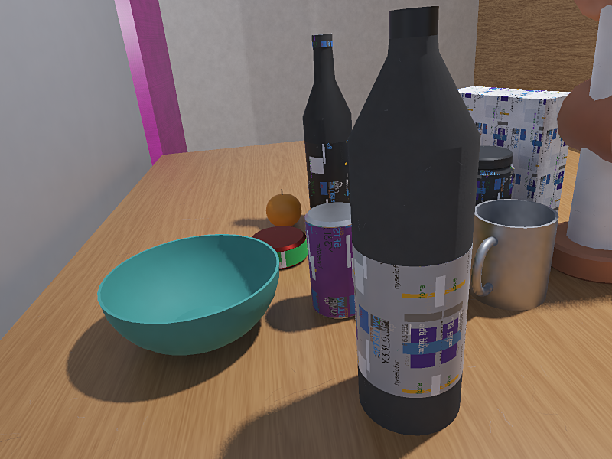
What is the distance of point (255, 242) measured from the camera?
0.548m

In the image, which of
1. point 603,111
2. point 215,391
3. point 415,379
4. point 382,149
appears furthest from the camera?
point 603,111

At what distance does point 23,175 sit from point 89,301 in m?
0.251

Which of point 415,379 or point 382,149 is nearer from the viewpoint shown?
point 382,149

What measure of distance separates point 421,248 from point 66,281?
1.848 feet

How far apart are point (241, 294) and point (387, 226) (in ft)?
1.002

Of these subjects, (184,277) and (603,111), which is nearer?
(603,111)

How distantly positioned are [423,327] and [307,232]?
0.199 meters

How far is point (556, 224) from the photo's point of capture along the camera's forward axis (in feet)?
1.540

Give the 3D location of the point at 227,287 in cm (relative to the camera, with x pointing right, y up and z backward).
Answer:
(-10.0, -7.4, -56.5)

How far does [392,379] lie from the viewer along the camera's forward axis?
33.9 cm

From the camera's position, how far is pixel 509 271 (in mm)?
480

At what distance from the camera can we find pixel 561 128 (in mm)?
550

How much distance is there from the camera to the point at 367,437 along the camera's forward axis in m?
0.359

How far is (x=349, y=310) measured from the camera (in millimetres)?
501

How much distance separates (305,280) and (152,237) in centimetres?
32.8

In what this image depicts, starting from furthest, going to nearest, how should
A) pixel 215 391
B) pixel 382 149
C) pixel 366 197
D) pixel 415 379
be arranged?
pixel 215 391 → pixel 415 379 → pixel 366 197 → pixel 382 149

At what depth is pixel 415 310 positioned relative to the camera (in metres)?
0.308

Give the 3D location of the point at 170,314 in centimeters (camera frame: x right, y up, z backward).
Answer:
(-16.5, -10.2, -53.6)

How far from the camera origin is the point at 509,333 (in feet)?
1.513

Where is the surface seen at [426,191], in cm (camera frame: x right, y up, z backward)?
(7.4, 2.3, -27.3)

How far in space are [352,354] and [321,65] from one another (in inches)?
16.31
